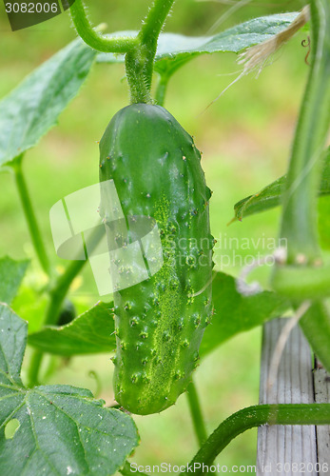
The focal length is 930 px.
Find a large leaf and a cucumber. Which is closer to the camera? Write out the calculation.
Large leaf: pixel (209, 45), depth ≈ 38.5 cm
Cucumber: pixel (185, 255), depth ≈ 33.0 cm
Depths: 33.0 < 38.5
Closer to the camera: cucumber
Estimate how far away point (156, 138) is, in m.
0.327
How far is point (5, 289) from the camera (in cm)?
45.0
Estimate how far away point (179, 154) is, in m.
0.328
